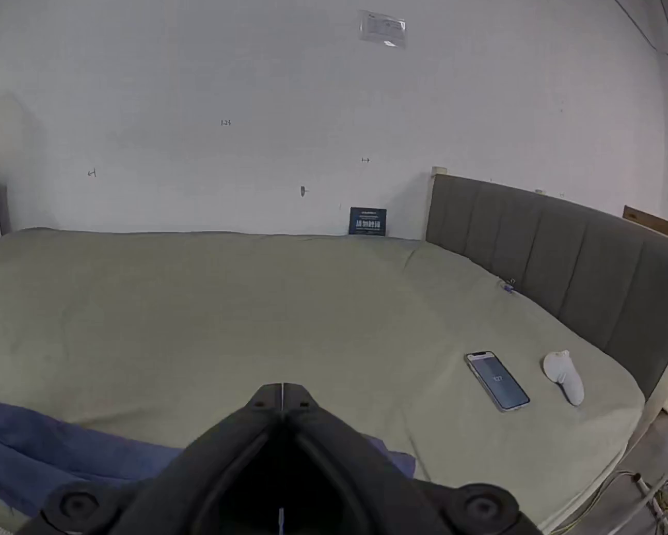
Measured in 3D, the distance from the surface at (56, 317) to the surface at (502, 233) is 120 centimetres.
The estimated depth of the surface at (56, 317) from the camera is 41 centimetres.
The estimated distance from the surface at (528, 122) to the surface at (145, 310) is 202 centimetres.
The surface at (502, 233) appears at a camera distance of 84 centimetres.
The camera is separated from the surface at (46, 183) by 89 centimetres.
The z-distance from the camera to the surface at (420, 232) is 144 centimetres.
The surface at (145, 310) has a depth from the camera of 52 centimetres.
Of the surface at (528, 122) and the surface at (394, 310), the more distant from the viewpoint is the surface at (528, 122).
